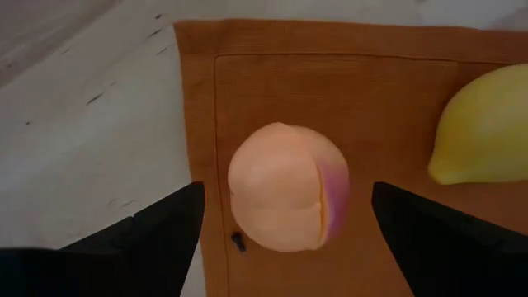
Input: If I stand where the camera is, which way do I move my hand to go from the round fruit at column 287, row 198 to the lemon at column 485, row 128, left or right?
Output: Right
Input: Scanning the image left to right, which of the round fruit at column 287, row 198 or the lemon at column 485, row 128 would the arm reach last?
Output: The lemon
